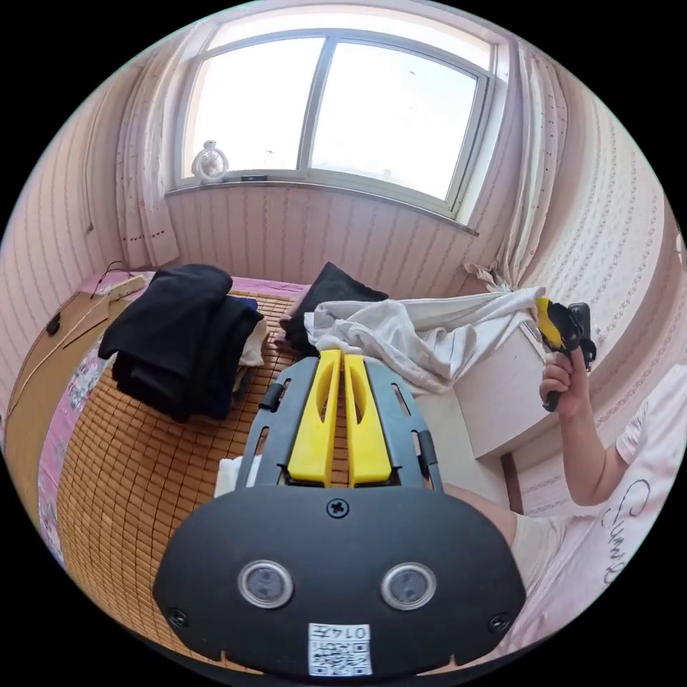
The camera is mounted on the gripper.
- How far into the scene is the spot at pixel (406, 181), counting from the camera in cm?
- I'd say 95.2 centimeters.
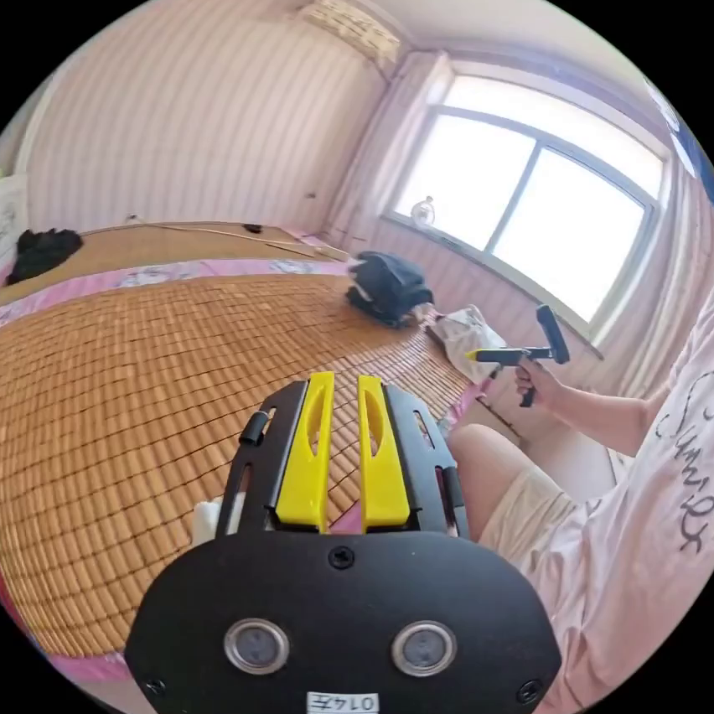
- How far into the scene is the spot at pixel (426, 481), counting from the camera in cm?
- I'd say 6.7 centimeters.
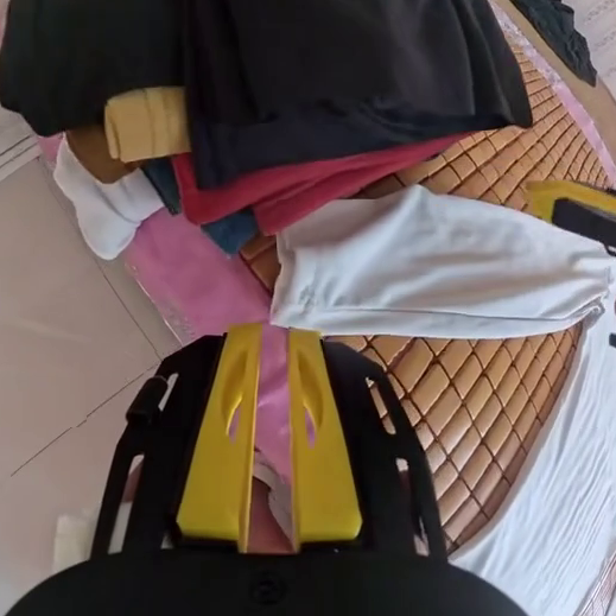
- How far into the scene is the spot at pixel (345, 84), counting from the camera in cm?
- I'd say 9.1 centimeters.
